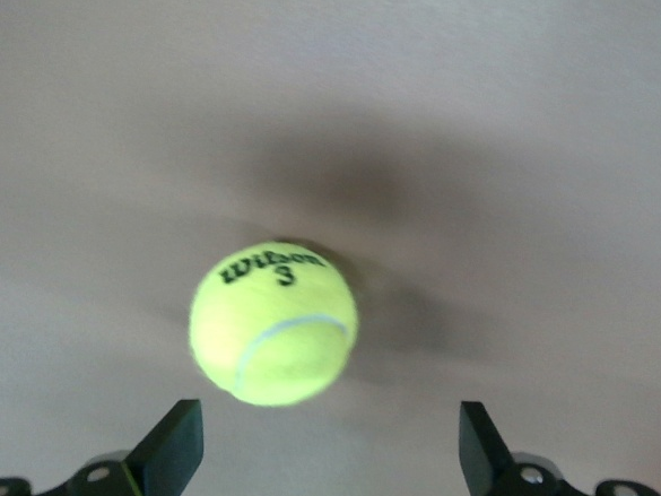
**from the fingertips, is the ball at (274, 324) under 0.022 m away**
No.

